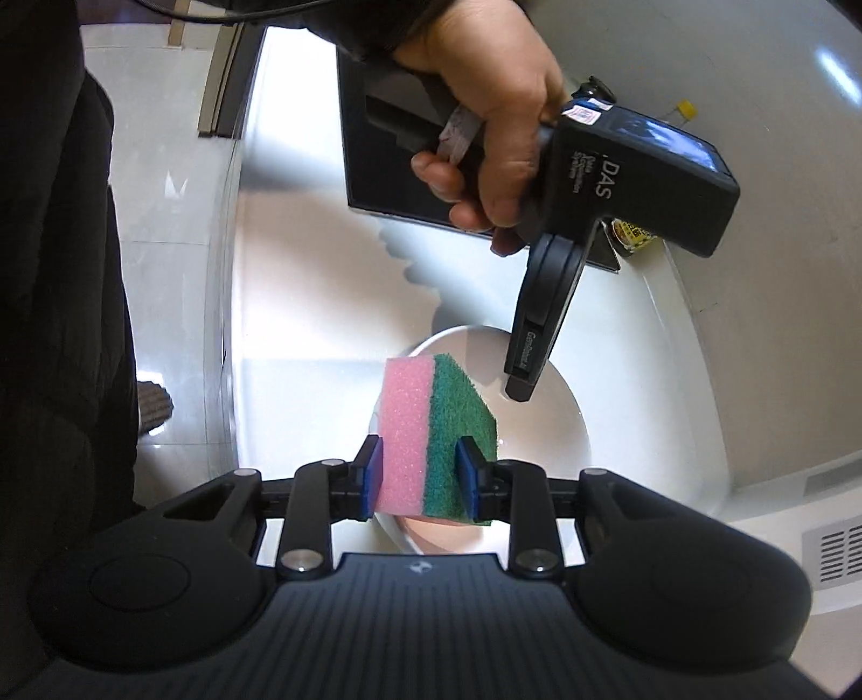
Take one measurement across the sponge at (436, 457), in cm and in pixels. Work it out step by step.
True size ≈ 5.6 cm
Opposite edges: (434, 517), (440, 354)
Size in the image = √((440 − 434)² + (517 − 354)²) = 163 px
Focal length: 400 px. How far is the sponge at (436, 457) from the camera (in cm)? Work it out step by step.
Depth = focal length × true size / size in the image = 400 × 5.6 / 163 = 13.7 cm
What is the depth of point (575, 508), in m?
0.086
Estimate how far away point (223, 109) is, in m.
1.012
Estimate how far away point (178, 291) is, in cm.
92.7
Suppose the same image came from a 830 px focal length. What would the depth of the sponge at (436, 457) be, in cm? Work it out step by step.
Depth = focal length × true size / size in the image = 830 × 5.6 / 163 = 28.5 cm
